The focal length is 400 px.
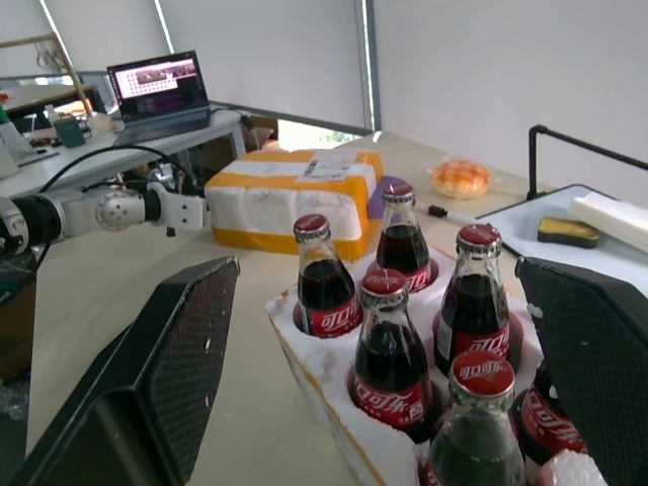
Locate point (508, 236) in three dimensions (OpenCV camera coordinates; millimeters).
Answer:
(248, -7, 525)

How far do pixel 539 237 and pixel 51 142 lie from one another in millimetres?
1602

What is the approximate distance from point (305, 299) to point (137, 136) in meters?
1.28

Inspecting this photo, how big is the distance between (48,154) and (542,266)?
1.60 m

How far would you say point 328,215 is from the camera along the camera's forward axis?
0.51 metres

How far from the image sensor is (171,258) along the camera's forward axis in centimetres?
60.1

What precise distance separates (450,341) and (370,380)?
70 mm

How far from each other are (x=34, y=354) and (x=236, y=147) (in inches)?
45.35

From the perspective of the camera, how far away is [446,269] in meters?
0.34

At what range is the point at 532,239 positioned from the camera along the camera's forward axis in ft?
1.69

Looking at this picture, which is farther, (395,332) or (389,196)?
(389,196)

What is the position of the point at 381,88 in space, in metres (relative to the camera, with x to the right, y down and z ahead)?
(0.176, -0.444, 1.155)

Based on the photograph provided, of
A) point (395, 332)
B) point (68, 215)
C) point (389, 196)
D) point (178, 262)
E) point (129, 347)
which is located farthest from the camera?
point (178, 262)

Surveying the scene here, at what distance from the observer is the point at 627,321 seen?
66 mm

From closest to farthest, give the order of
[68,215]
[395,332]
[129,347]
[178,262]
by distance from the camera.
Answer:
[129,347] < [395,332] < [68,215] < [178,262]

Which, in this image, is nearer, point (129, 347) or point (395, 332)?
point (129, 347)

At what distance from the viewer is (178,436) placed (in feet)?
0.21

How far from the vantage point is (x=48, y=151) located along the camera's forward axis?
4.492 ft

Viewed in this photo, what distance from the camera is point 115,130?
1.50 metres

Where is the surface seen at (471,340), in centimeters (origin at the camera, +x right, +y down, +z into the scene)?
(9.9, 6.5, 26.3)

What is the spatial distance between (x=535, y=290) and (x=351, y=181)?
0.44 m

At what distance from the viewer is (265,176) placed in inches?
22.56
